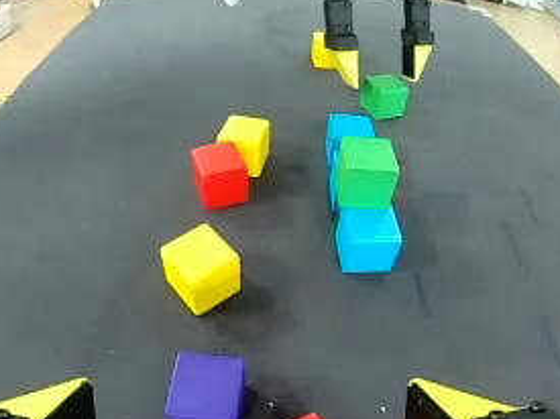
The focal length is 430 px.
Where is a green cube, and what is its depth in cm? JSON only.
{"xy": [367, 159], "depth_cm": 22.8}
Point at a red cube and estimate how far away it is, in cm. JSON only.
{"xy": [218, 163], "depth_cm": 27.0}
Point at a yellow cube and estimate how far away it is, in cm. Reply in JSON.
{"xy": [200, 265], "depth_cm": 21.4}
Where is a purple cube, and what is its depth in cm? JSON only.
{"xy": [204, 397], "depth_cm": 16.7}
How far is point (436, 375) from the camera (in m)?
0.205
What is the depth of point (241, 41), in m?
0.474
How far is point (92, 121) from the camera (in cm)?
35.8
